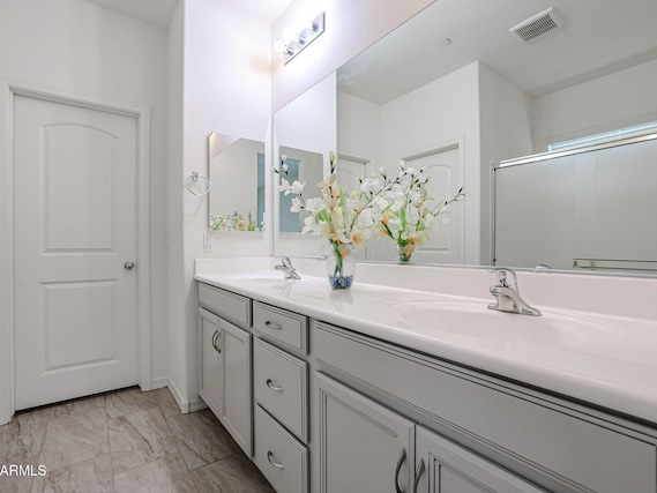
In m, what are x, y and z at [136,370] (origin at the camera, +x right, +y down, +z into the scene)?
(-1.36, 0.88, 2.34)

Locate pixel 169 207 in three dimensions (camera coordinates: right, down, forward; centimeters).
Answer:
(-114, -28, 235)

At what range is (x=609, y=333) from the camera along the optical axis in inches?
27.1

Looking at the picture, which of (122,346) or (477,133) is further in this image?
(122,346)

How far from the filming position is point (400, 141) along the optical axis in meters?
1.41

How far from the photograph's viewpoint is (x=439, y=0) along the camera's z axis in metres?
1.24

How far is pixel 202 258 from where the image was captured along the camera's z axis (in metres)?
2.08

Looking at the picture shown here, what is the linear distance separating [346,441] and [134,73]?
105 inches

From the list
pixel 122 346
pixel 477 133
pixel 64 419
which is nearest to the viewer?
pixel 477 133

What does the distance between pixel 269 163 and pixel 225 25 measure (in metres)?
0.92

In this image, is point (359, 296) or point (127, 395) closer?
point (359, 296)

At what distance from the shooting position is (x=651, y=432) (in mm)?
381

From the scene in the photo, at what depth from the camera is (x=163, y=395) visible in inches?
87.8

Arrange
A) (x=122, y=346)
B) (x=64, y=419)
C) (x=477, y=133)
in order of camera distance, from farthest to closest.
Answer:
1. (x=122, y=346)
2. (x=64, y=419)
3. (x=477, y=133)

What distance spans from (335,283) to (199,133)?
1403 mm

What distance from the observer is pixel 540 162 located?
3.20 ft

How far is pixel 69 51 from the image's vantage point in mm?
2102

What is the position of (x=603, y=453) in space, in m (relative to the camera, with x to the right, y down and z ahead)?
(0.35, 0.26, 0.41)

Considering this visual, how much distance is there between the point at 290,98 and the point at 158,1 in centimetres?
106

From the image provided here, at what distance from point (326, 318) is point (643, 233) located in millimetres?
823

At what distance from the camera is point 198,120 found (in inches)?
81.2

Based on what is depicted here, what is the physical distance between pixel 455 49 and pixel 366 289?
0.98 m

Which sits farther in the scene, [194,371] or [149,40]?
[149,40]
